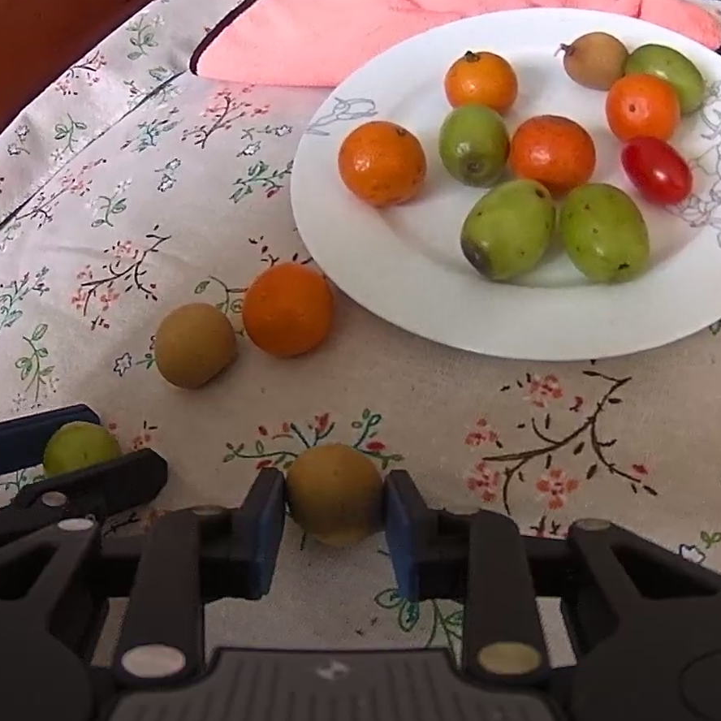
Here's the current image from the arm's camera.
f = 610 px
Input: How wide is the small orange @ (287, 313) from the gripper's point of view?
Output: 0.031 metres
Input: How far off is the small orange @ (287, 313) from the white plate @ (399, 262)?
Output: 0.043 metres
